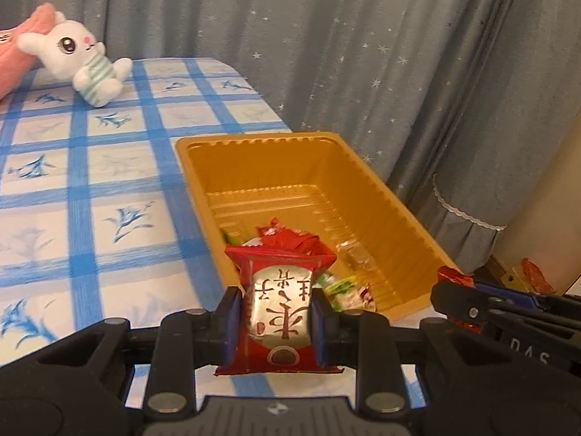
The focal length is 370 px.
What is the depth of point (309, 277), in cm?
14.1
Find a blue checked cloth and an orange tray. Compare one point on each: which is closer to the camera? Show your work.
Blue checked cloth: pixel (43, 217), depth ≈ 35.1 cm
Orange tray: pixel (310, 181), depth ≈ 49.2 cm
Comparison: 35.1 < 49.2
Closer to the camera: blue checked cloth
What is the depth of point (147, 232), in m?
0.37
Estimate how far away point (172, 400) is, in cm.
6.1
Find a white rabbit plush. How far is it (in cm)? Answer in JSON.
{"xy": [68, 50], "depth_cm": 45.3}
